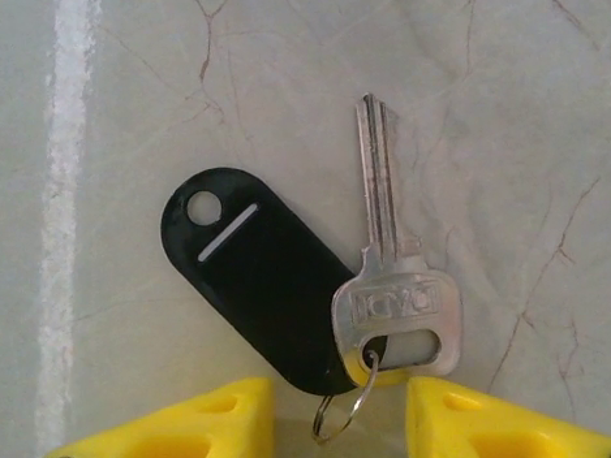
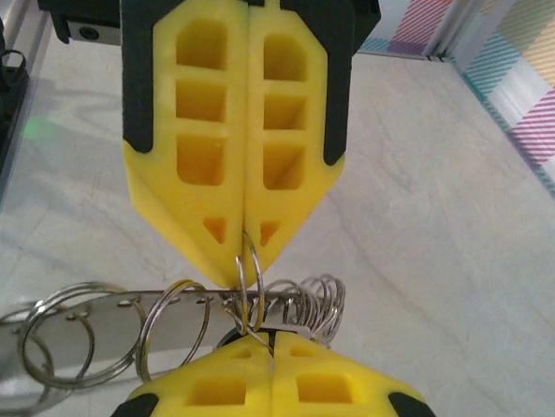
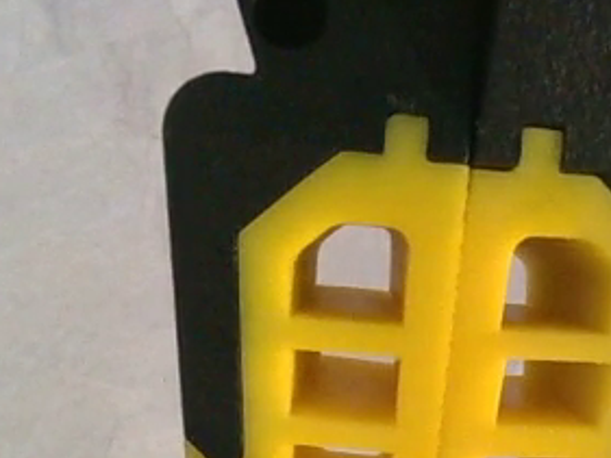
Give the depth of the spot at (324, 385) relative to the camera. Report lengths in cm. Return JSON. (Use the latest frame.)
{"value_cm": 8.9}
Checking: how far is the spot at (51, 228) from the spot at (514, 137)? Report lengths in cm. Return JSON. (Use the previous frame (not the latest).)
{"value_cm": 70.9}
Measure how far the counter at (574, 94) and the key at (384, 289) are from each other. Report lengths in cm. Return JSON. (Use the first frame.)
{"value_cm": 5.3}
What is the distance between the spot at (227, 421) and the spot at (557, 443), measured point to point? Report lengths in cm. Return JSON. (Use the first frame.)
{"value_cm": 4.5}
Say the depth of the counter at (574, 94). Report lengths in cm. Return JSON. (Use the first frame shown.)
{"value_cm": 9.6}
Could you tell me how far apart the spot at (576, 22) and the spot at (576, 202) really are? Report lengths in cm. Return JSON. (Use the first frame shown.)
{"value_cm": 3.5}
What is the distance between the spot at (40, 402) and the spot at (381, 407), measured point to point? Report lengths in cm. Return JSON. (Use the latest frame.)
{"value_cm": 28.6}
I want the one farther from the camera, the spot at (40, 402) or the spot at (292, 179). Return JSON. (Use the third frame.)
{"value": "spot at (40, 402)"}
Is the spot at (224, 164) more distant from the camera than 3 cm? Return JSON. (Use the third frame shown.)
{"value": true}
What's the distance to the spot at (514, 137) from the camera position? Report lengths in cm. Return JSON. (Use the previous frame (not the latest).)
{"value_cm": 64.5}
